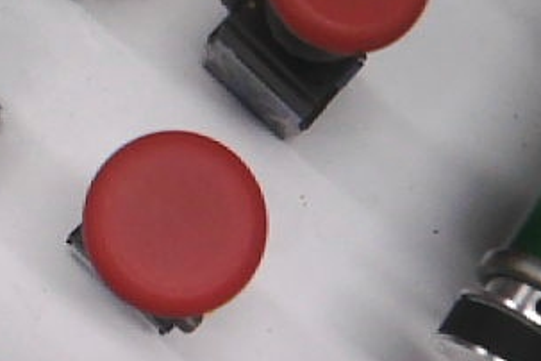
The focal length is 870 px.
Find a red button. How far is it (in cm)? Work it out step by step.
Location: (175, 220)
Edge pixels: (109, 158), (241, 291)
Apparent size = sqrt((241 - 109)^2 + (291 - 158)^2) = 187 px
True size: about 3.8 cm
Depth = focal length * true size / apparent size = 870 * 3.8 / 187 = 17.7 cm
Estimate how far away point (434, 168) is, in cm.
26.4
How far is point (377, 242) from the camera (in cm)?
26.0
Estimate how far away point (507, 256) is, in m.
0.198
